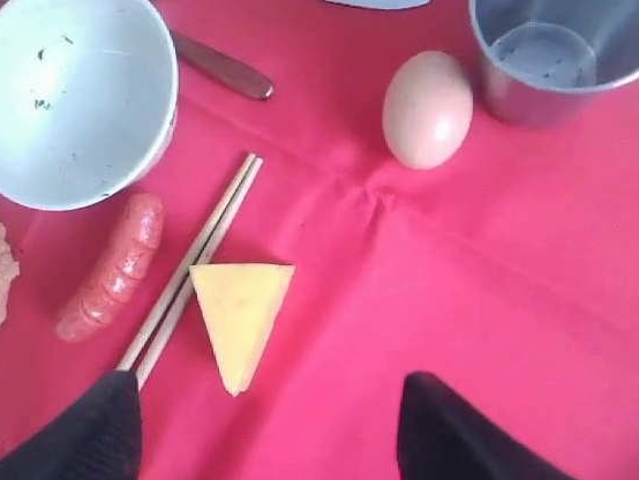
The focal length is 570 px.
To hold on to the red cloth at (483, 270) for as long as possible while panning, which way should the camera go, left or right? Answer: right
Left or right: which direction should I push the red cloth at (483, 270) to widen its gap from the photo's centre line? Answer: right
